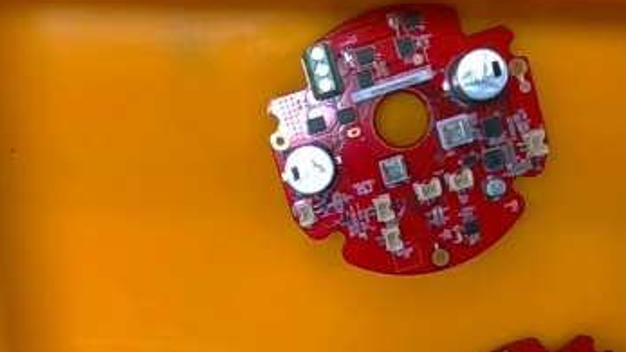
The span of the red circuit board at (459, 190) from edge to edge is 91mm.
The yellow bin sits 279mm from the camera.
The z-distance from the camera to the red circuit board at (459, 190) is 242mm.
